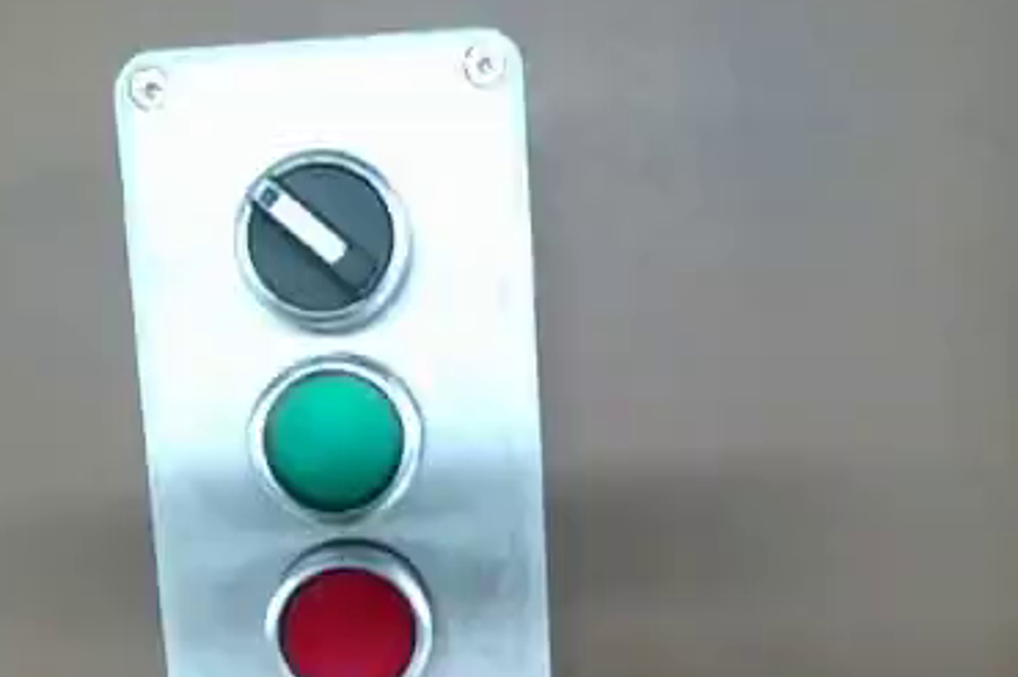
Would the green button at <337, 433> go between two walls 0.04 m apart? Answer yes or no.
Yes
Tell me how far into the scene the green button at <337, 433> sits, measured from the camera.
0.18 m from the camera.
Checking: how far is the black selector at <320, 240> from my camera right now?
I'd estimate 0.17 m.
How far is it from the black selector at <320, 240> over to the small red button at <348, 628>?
Somewhere around 0.07 m.
